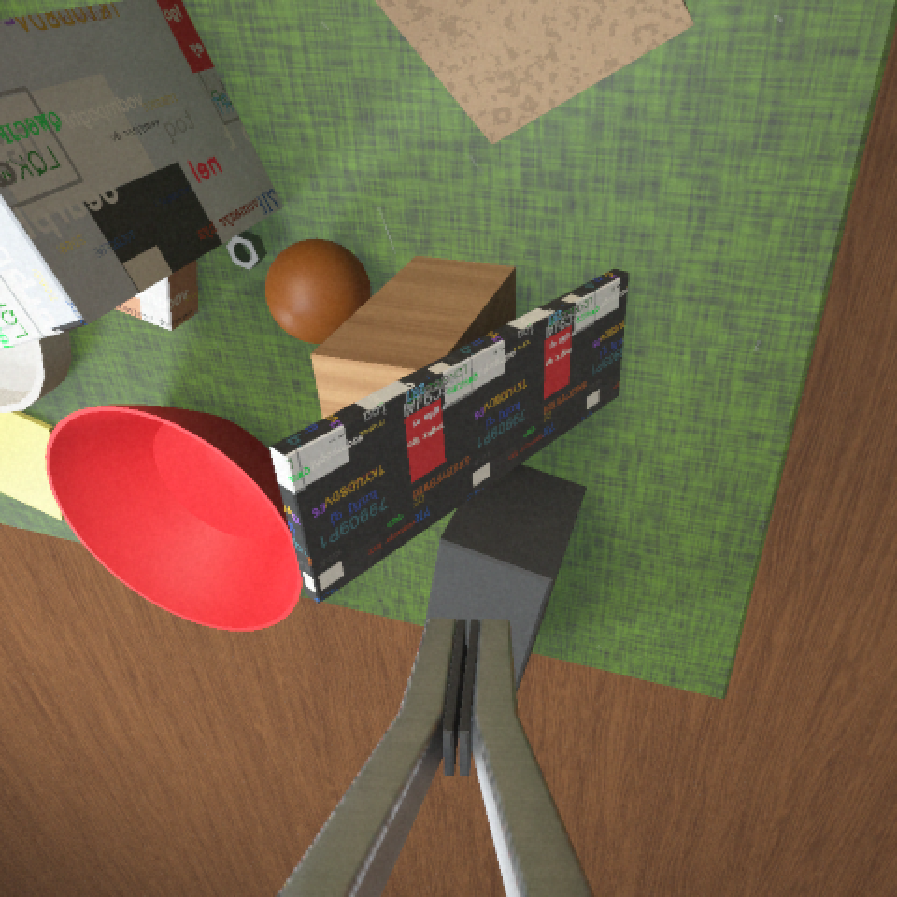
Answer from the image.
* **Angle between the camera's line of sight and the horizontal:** 48 degrees
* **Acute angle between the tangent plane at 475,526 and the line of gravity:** 0 degrees
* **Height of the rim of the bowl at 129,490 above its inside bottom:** 1.6 inches
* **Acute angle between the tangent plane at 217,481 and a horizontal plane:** 0 degrees
